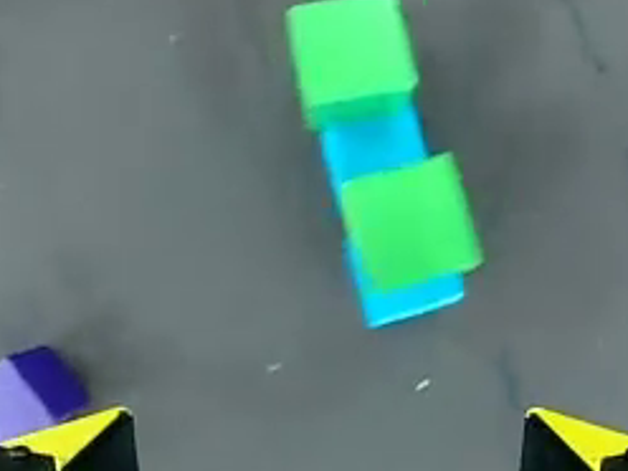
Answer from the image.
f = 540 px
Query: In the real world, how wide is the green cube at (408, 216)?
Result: 1.2 inches
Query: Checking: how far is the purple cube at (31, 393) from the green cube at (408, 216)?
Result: 5.4 inches
